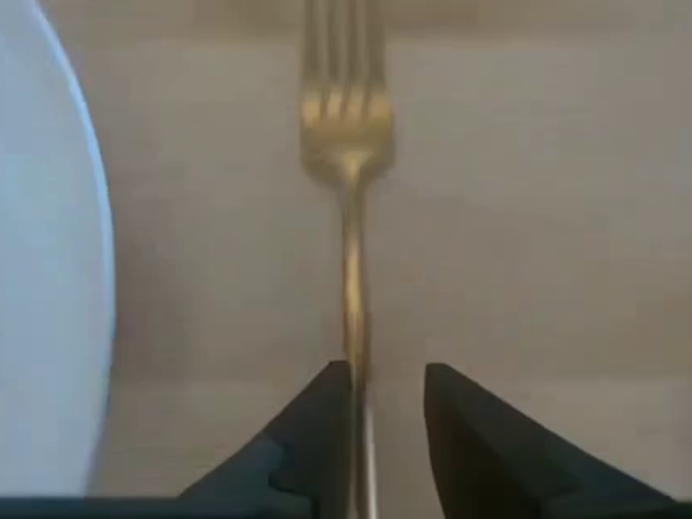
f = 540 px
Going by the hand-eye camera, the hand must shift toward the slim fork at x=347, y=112 up.
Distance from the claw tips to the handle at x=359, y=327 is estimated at 2.9 cm.
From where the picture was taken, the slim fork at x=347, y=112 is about 14.4 cm away.
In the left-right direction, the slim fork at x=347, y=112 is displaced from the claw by 1.0 cm to the left.
